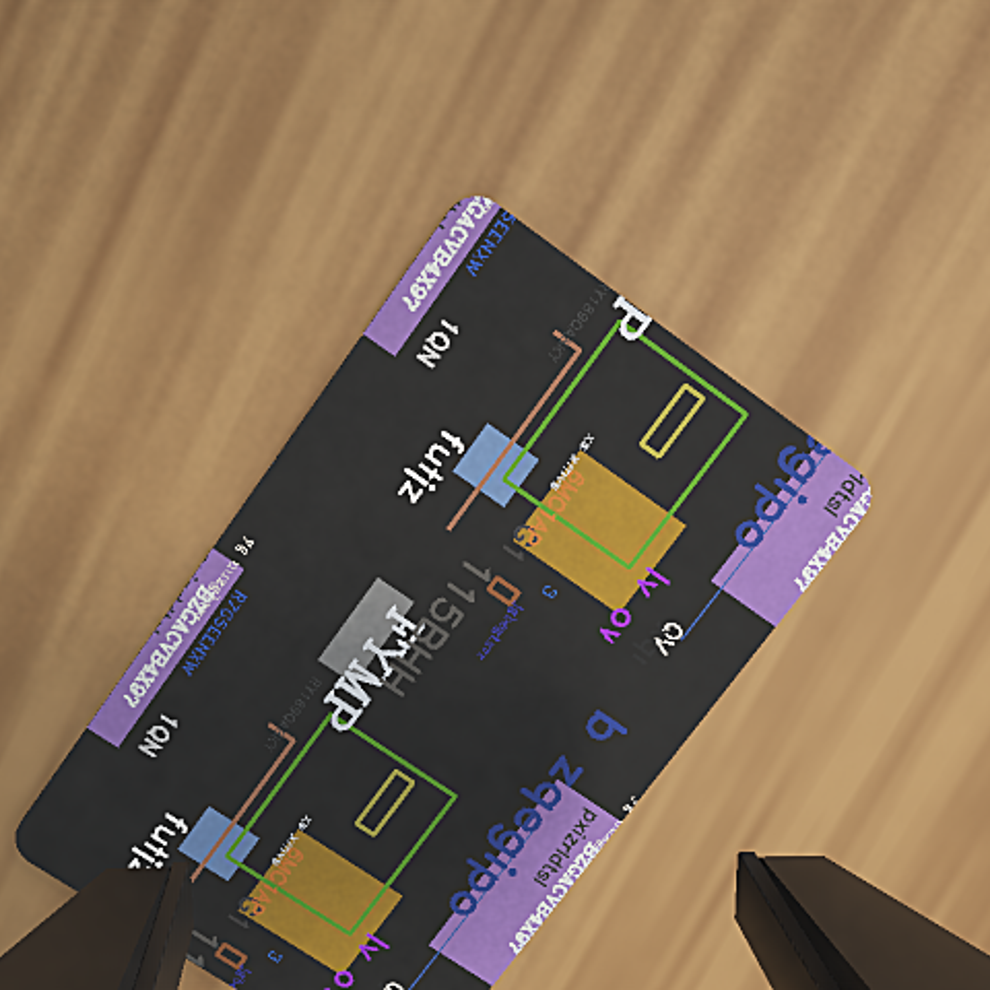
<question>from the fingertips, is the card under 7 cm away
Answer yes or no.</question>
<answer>Yes.</answer>
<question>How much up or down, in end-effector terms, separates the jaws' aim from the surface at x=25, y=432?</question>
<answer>3 cm up.</answer>
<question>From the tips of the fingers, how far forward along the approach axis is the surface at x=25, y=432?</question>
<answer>~3 cm.</answer>
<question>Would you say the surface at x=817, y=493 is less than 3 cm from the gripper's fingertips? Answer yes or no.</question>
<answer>No.</answer>
